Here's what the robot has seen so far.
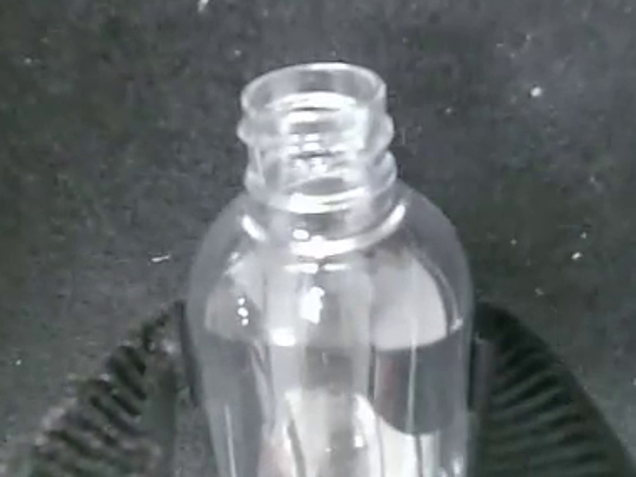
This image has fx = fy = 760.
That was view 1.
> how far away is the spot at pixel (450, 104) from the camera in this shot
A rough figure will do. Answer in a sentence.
I'd say 5in.
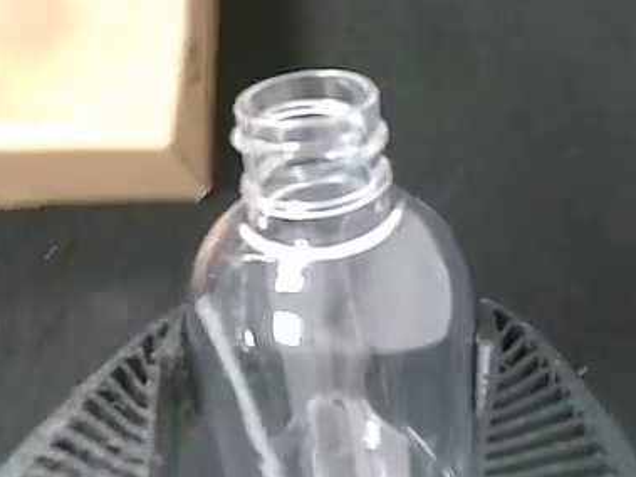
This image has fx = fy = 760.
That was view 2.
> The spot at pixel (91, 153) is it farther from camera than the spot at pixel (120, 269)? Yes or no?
no
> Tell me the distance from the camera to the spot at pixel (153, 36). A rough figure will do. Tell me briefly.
10in or so.
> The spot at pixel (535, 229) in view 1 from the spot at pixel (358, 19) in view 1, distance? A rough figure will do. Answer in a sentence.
It comes to 2in.
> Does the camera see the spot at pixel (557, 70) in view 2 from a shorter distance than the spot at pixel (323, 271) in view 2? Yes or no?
no
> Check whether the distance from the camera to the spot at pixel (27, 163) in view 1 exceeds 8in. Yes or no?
no
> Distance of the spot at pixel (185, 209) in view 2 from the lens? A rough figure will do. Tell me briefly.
Depth: 9in.
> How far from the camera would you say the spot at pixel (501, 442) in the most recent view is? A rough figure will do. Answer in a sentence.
I'd estimate 4in.
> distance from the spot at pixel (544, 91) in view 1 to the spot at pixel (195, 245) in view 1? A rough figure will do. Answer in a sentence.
I'd say 3in.
